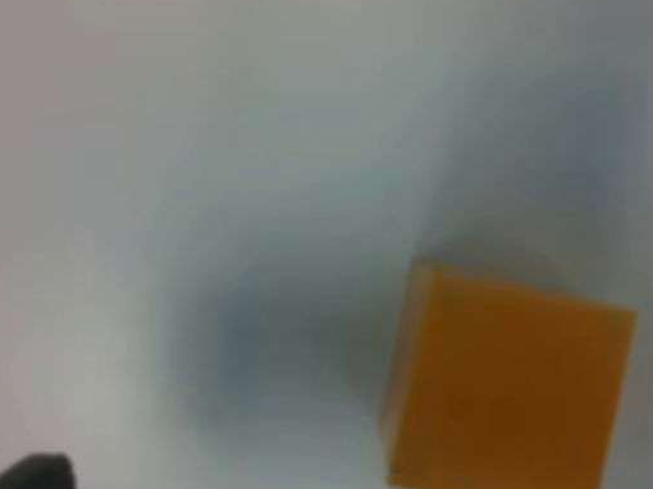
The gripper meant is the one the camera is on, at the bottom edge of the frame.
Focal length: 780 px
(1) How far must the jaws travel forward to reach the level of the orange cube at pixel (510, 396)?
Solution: 1.0 in.
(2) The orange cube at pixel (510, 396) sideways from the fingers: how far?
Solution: 1.0 in right or so.
